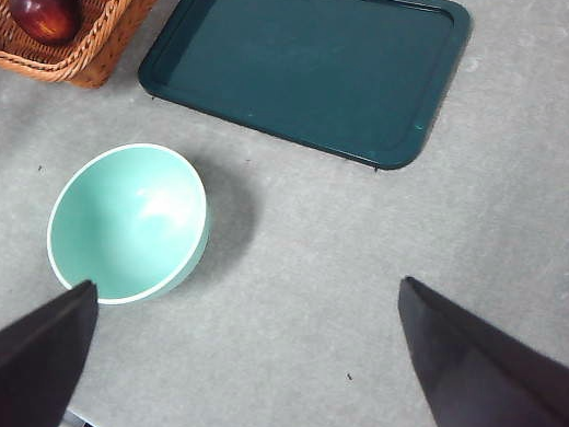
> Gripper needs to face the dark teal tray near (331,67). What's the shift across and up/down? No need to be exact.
right by 3 in and up by 0 in
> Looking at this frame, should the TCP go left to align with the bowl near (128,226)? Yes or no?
yes
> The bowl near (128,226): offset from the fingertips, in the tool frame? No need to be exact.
left by 4 in, down by 4 in and forward by 10 in
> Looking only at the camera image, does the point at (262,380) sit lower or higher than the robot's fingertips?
lower
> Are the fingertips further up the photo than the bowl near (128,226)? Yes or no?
no
